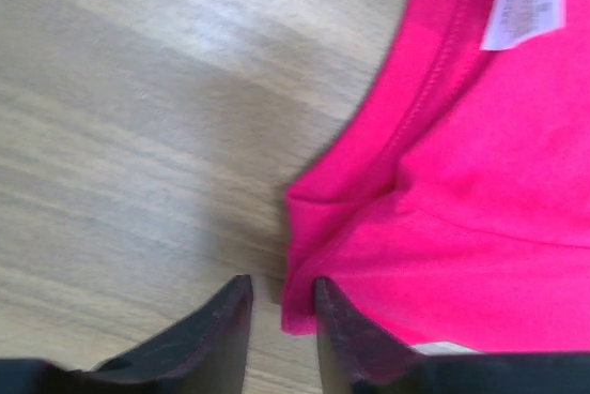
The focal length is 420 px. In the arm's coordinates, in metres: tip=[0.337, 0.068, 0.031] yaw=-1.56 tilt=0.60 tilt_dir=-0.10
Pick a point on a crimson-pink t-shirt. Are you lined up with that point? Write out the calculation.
Crimson-pink t-shirt: pixel (468, 211)
Spot straight below the gripper: (280, 267)
Gap right in the image ≈ 0.070 m
Gap up in the image ≈ 0.023 m
Image right, in the arm's axes = (cos(yaw), sin(yaw)) = (cos(-1.56), sin(-1.56)) = (0.011, -1.000)
Image up, in the arm's axes = (-sin(yaw), cos(yaw)) = (1.000, 0.011)
Move = gap right × image right + gap up × image up = 0.070 × (0.011, -1.000) + 0.023 × (1.000, 0.011) = (0.024, -0.070) m
Target = tip + move = (0.337, 0.068) + (0.024, -0.070) = (0.361, -0.002) m
Length of the move = √(0.024² + (-0.070)²) = 0.074 m
Lined up (within 0.02 m)? 0.074 ≥ 0.02, so no
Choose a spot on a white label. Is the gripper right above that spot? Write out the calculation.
White label: pixel (527, 10)
Spot straight below the gripper: (280, 267)
Gap right in the image ≈ 0.076 m
Gap up in the image ≈ 0.088 m
Image right, in the arm's axes = (cos(yaw), sin(yaw)) = (cos(-1.56), sin(-1.56)) = (0.011, -1.000)
Image up, in the arm's axes = (-sin(yaw), cos(yaw)) = (1.000, 0.011)
Move = gap right × image right + gap up × image up = 0.076 × (0.011, -1.000) + 0.088 × (1.000, 0.011) = (0.089, -0.075) m
Target = tip + move = (0.337, 0.068) + (0.089, -0.075) = (0.426, -0.007) m
Length of the move = √(0.089² + (-0.075)²) = 0.116 m
Lined up (within 0.02 m)? 0.116 ≥ 0.02, so no
